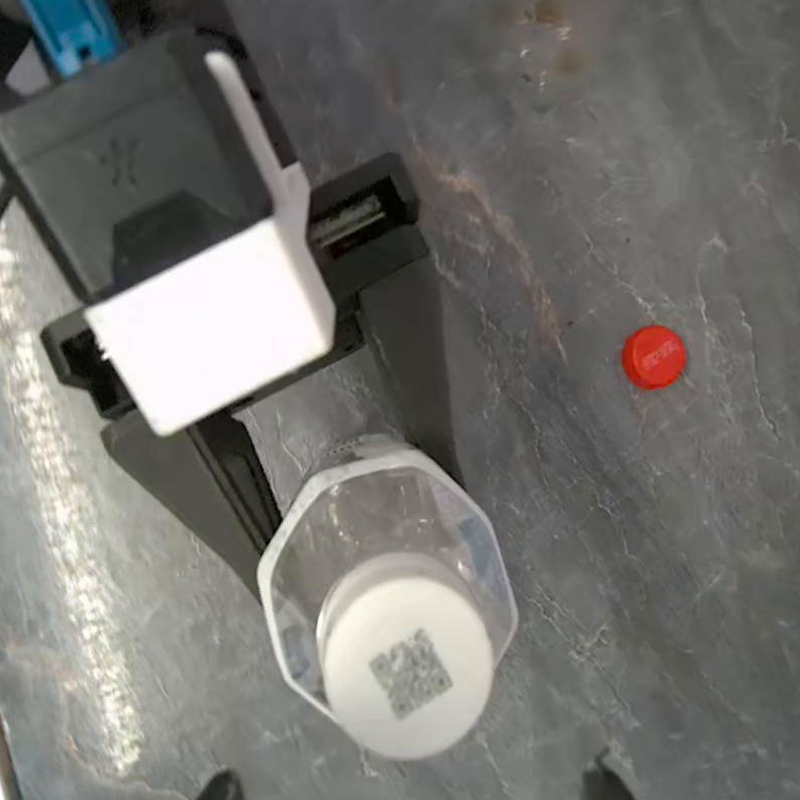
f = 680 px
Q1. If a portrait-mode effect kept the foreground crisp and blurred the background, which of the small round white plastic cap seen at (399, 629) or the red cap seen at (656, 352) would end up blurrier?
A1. the red cap

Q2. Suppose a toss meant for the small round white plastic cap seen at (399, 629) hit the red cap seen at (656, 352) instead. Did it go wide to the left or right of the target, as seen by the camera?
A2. right

